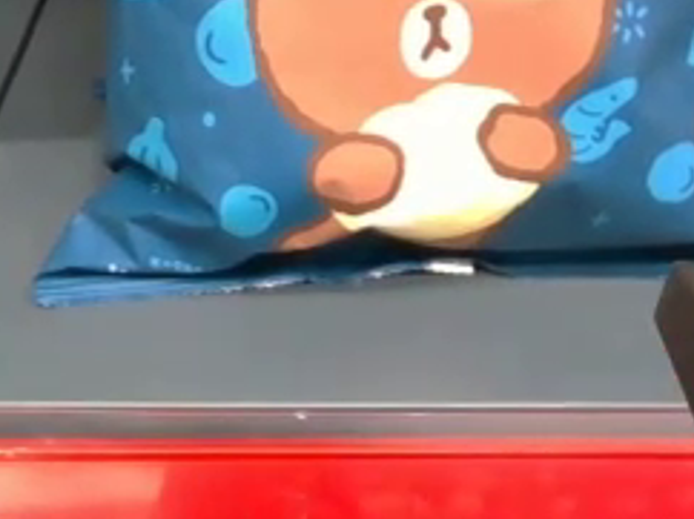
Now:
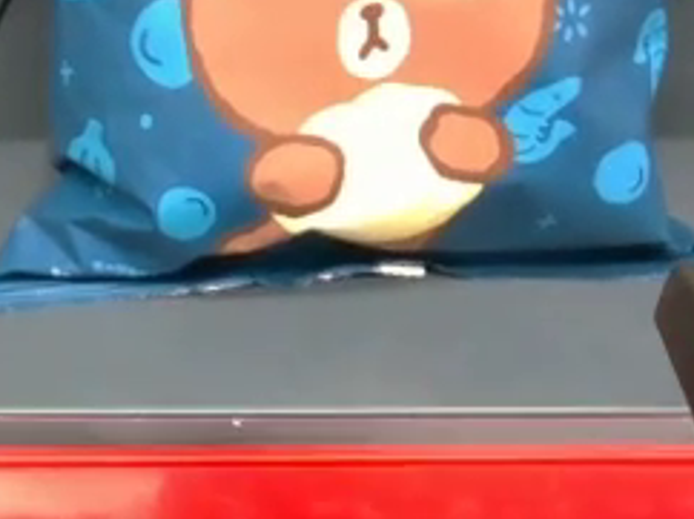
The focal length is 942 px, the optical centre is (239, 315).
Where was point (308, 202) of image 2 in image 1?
[367, 200]
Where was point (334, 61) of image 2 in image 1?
[396, 61]
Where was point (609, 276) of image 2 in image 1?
[655, 275]
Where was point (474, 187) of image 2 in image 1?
[530, 186]
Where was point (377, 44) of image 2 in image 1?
[439, 45]
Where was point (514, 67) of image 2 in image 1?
[573, 68]
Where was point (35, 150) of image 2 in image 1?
[85, 148]
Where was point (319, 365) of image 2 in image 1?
[376, 361]
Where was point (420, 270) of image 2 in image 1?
[469, 268]
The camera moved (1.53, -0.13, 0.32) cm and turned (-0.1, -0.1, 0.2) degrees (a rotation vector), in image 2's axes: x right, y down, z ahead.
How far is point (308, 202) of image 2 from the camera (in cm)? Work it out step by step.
Match in image 1: (367, 200)
Lens distortion: small
With the camera's turn undone = (367, 200) rotated by (0.1, 0.1, -0.2) degrees = (368, 198)
Shift in x = 368 − 308 = 60 px
Pixels from centre = 368 − 239 = 129 px
Depth = (focal length × move right − pixels from centre × move ahead) / shift = (942 × 1.53 − 129 × 0.32) / 60 = (1441.26 − 41.28) / 60 = 1399.98 / 60 = 23.3 cm
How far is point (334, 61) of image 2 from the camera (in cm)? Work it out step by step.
Match in image 1: (396, 61)
Lens distortion: small
With the camera's turn undone = (396, 61) rotated by (0.1, 0.1, -0.2) degrees = (397, 59)
Shift in x = 397 − 334 = 63 px
Pixels from centre = 397 − 239 = 158 px
Depth = (focal length × move right − pixels from centre × move ahead) / shift = (942 × 1.53 − 158 × 0.32) / 63 = (1441.26 − 50.56) / 63 = 1390.7 / 63 = 22.1 cm
